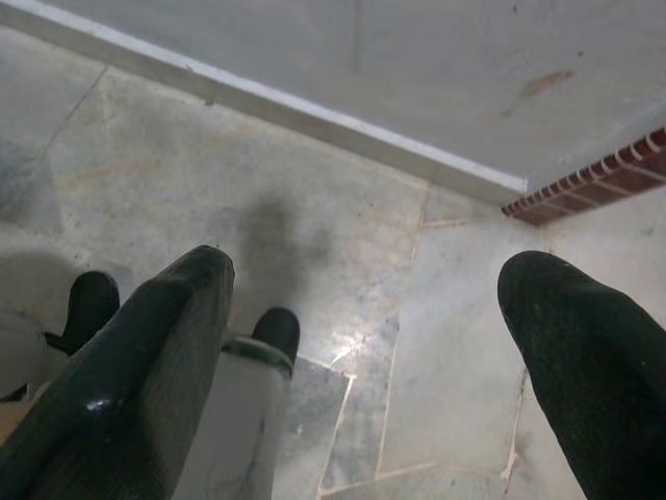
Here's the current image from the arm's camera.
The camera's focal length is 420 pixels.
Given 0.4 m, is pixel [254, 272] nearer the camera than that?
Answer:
No.
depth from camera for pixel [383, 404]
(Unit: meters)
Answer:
Roughly 0.645 m.
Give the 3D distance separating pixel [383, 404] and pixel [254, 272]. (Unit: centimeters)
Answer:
Roughly 28.3 cm.
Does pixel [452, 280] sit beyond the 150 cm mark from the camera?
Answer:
No.
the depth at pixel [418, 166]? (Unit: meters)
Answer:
Roughly 0.643 m.
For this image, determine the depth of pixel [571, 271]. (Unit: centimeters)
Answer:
Roughly 8.5 cm.
